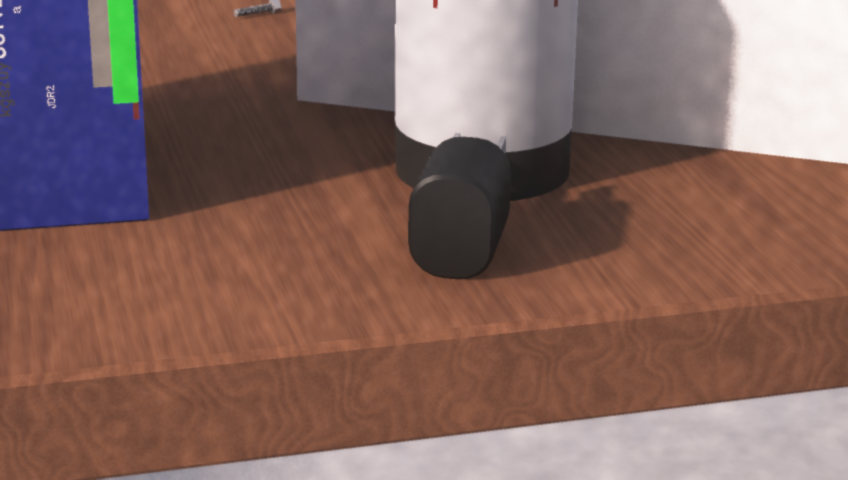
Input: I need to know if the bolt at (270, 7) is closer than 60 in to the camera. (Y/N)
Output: Y.
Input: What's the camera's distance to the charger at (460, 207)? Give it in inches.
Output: 17.8
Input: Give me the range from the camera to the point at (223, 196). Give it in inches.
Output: 20.1
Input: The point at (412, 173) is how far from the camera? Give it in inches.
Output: 20.3
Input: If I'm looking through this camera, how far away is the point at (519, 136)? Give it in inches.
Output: 19.8
